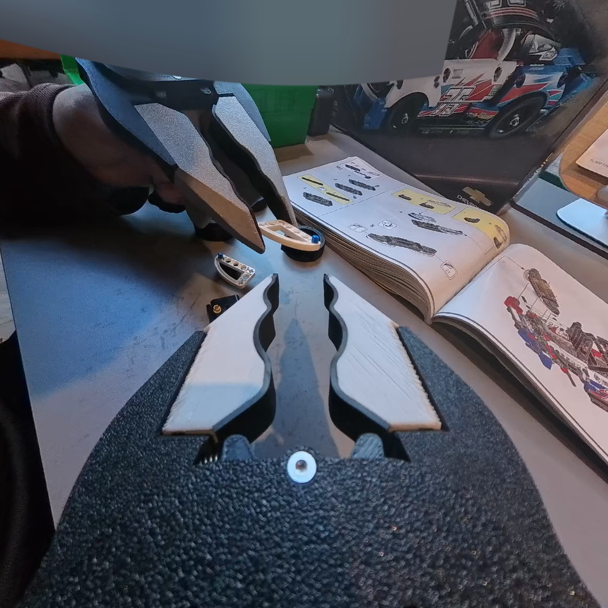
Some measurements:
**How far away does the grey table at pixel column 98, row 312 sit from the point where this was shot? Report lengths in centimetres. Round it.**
19 centimetres

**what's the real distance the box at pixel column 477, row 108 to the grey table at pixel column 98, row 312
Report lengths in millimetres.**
463 millimetres

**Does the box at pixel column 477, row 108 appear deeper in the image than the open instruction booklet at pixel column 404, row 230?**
yes

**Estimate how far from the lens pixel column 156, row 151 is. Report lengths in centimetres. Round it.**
14 centimetres

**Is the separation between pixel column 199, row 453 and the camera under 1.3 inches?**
no

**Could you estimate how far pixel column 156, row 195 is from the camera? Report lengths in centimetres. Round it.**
24 centimetres

